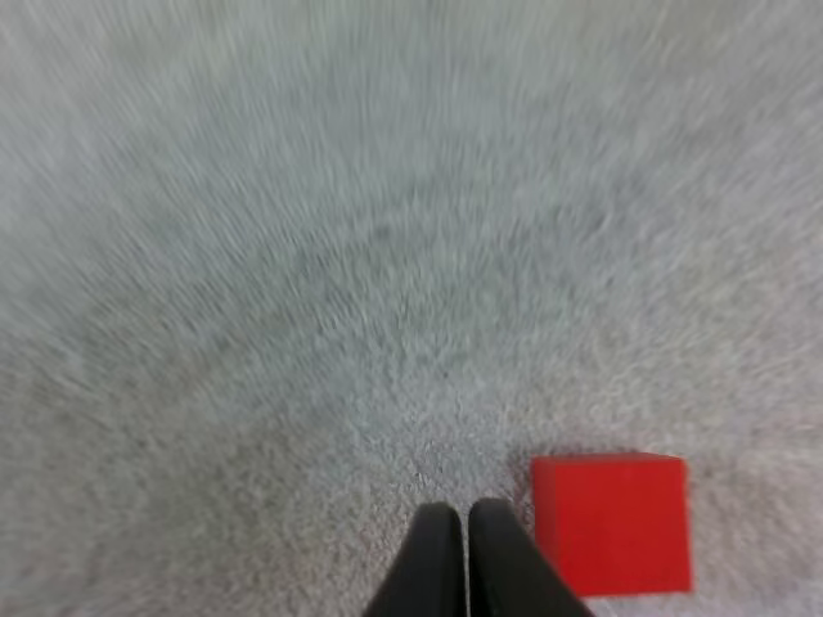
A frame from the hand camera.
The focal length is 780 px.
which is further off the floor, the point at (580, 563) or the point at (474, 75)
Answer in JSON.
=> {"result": "point at (580, 563)"}
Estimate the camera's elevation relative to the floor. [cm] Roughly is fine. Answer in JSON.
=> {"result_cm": 27}
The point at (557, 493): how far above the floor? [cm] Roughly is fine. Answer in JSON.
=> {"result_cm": 4}
